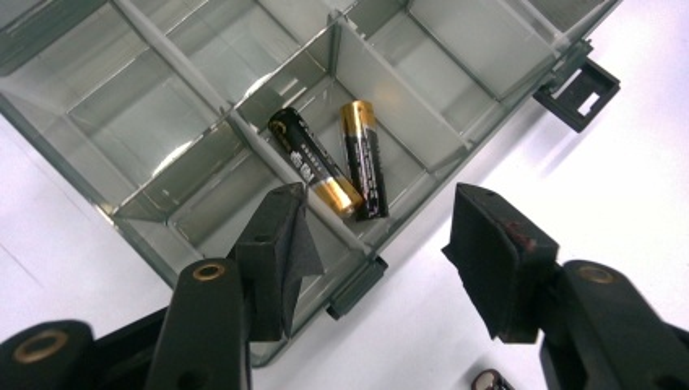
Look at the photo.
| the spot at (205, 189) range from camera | 15 cm |
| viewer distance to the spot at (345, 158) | 15 cm |
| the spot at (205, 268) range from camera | 7 cm |
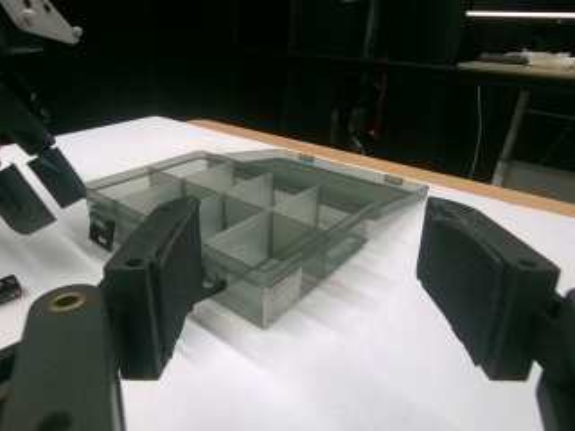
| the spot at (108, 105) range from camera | 128 cm |
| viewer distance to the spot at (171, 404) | 18 cm |
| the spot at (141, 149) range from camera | 53 cm |
